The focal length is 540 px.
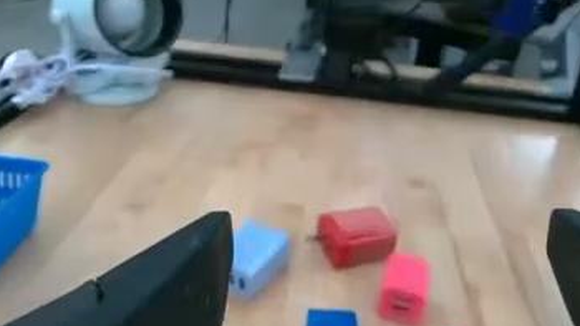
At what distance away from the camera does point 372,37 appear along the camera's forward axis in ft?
2.468

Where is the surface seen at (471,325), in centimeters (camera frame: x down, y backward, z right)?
(12.2, -39.9, 13.7)

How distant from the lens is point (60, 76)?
659mm

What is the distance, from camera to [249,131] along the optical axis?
0.655m

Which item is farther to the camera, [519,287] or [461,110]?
[461,110]

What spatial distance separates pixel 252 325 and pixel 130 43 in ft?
1.306

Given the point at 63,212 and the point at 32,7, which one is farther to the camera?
the point at 32,7

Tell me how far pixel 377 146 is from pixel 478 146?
13.3cm

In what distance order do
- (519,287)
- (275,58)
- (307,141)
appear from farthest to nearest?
(275,58), (307,141), (519,287)

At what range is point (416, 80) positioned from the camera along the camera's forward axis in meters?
0.783

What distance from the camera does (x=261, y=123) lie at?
67.5 centimetres

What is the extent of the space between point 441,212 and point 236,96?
341 millimetres

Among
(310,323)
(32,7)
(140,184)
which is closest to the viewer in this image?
(310,323)

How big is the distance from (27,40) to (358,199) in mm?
3175

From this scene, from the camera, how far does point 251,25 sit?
281.3 cm

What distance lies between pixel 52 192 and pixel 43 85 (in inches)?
7.29

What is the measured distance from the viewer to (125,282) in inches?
3.05

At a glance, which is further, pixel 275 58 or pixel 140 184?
pixel 275 58

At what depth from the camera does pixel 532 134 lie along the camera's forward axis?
0.700 metres

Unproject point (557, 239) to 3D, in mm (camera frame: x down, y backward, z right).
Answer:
(15, -101, 52)

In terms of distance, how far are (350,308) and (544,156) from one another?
0.381 metres

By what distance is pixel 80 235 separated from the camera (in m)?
0.468

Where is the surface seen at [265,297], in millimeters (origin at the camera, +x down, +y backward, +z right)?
(101, -416, -17)
